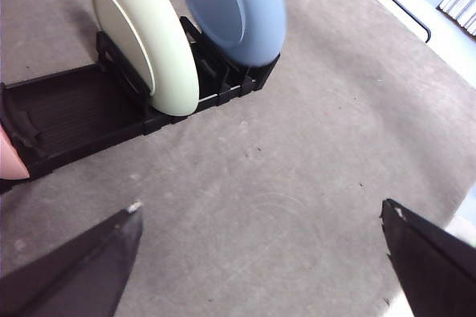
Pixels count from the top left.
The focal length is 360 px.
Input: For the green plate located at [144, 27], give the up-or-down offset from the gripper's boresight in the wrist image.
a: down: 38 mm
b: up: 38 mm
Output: b
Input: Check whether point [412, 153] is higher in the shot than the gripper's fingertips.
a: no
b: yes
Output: b
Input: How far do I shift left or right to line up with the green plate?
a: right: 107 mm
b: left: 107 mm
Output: b
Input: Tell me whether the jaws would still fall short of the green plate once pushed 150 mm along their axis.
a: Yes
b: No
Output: a
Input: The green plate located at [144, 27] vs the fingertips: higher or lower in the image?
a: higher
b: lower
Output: a
